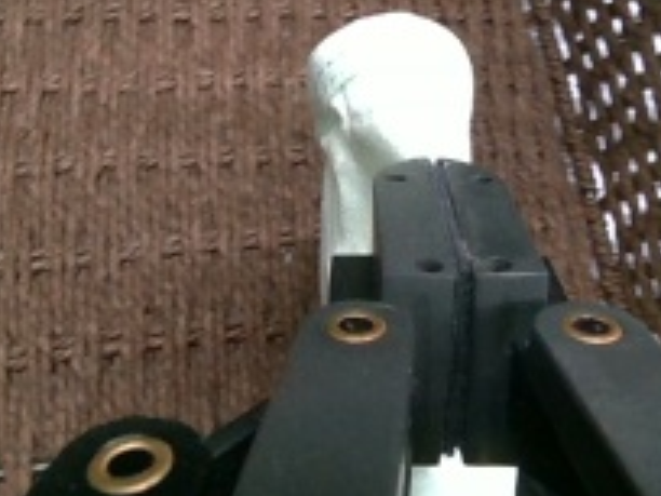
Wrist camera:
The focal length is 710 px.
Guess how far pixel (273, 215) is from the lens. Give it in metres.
0.206
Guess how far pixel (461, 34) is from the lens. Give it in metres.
0.236
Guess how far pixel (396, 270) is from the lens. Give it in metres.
0.086
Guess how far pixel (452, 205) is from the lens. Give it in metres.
0.104
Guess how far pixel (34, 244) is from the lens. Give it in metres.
0.194
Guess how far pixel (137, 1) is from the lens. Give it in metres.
0.221
